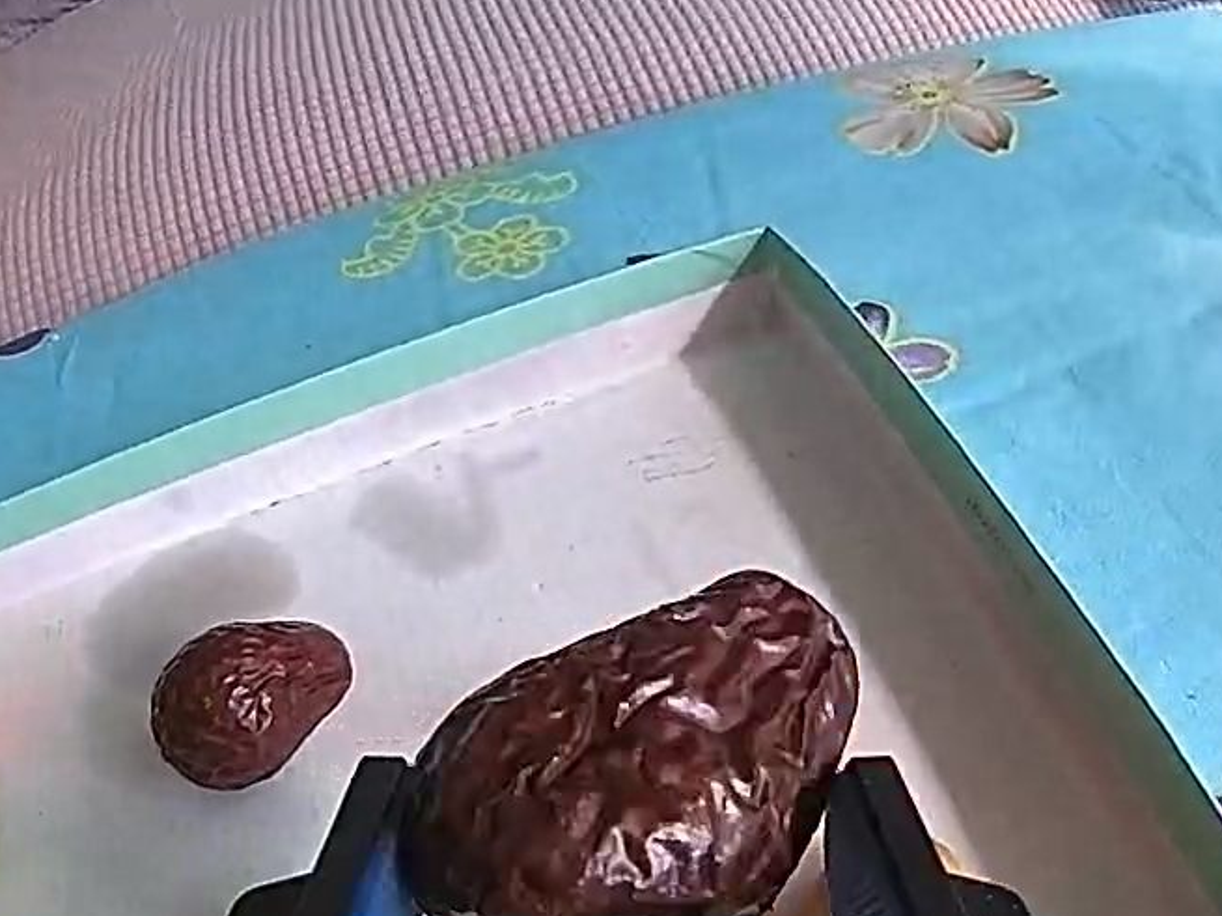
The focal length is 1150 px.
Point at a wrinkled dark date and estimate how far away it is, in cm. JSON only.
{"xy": [616, 806], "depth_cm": 9.9}
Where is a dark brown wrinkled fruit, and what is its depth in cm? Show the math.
Position in the image: (243, 696)
Edges: (188, 642), (300, 743)
Apparent span = √((300 - 188)² + (743 - 642)²) = 151 px
Actual span ≈ 3.0 cm
Distance = focal length · actual span / apparent span = 1150 · 3.0 / 151 = 22.8 cm
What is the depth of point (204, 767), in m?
0.212
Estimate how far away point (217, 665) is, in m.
0.213
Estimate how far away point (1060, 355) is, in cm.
27.2
